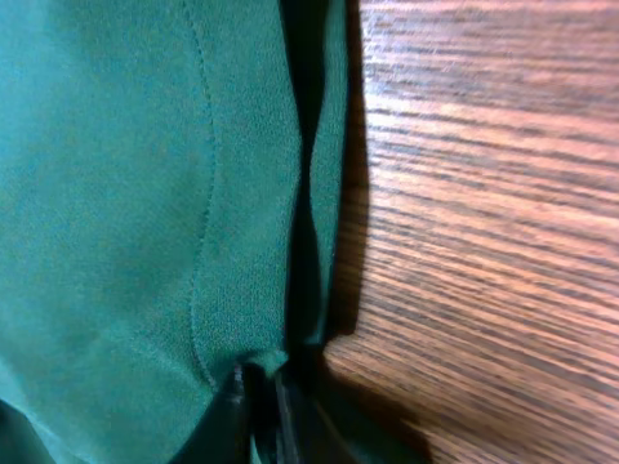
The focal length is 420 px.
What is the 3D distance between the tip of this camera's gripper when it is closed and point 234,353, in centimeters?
1.1

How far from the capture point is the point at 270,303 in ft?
0.290

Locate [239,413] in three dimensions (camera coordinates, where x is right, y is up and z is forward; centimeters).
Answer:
(-1.2, -3.0, 6.8)

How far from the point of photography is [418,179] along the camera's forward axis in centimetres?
7.5

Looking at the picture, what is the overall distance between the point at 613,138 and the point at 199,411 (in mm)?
103

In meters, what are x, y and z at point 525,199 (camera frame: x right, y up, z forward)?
(0.033, 0.005, 0.068)

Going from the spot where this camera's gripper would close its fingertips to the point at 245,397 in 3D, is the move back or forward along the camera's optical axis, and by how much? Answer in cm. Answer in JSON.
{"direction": "back", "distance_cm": 2.0}

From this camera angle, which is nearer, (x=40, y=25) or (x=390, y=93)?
(x=390, y=93)

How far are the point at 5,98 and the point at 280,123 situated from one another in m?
0.102

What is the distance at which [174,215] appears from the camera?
0.098 m

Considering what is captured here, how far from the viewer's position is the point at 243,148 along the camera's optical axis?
0.286 feet

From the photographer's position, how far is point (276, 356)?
3.54 inches

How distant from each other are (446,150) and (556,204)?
0.71 inches

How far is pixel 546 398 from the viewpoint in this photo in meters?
0.072

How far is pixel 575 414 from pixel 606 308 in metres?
0.019

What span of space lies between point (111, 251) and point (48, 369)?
0.053 meters

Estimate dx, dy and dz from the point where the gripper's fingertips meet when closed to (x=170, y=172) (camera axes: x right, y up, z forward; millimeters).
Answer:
(-24, 49, 2)

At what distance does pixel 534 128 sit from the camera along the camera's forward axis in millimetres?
65

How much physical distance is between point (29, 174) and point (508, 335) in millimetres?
134

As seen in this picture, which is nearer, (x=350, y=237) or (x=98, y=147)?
(x=350, y=237)

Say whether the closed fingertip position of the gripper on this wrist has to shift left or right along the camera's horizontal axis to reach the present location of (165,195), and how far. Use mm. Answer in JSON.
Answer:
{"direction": "left", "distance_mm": 26}

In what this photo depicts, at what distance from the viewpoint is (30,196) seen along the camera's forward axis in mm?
122

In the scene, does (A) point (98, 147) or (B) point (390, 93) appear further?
(A) point (98, 147)

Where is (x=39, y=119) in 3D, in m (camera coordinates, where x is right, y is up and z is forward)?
(-0.080, 0.034, 0.117)

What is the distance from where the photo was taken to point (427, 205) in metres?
0.075
